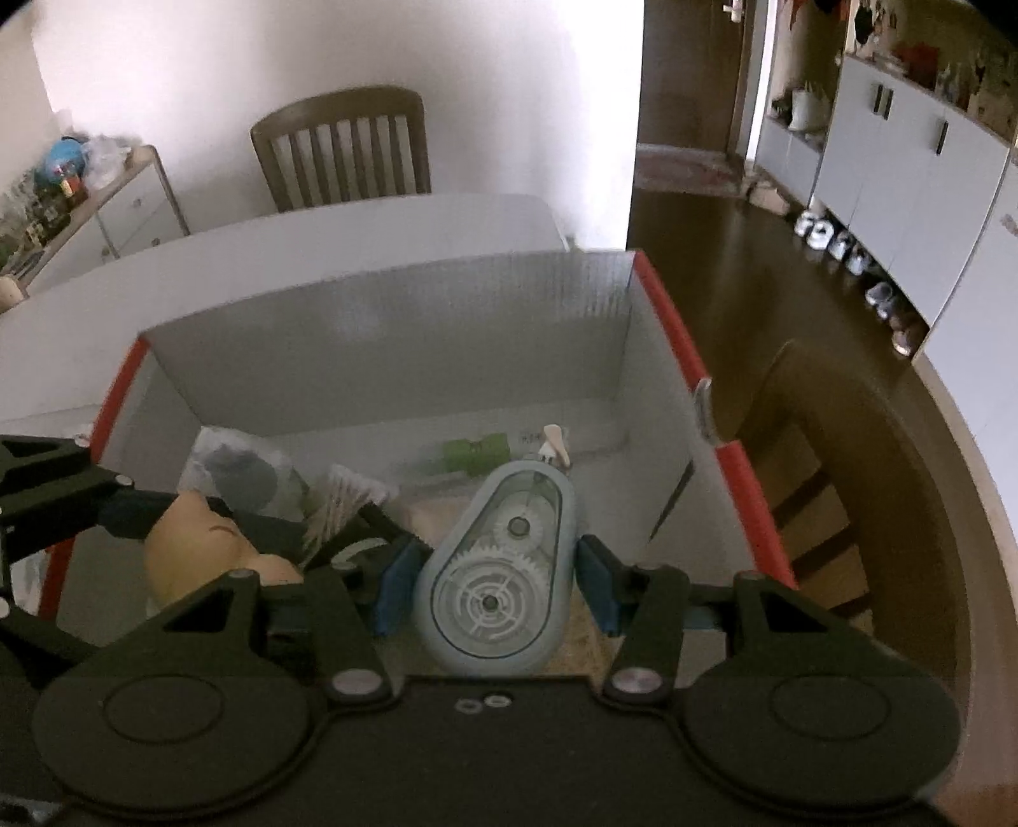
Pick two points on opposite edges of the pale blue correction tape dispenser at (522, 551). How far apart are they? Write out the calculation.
Physical size: about 4.1 cm
Edge pixels: (439, 545), (573, 555)
Apparent size = sqrt((573 - 439)^2 + (555 - 545)^2) = 134 px
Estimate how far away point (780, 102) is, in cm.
178.3
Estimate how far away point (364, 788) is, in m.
0.036
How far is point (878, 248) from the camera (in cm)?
135.2
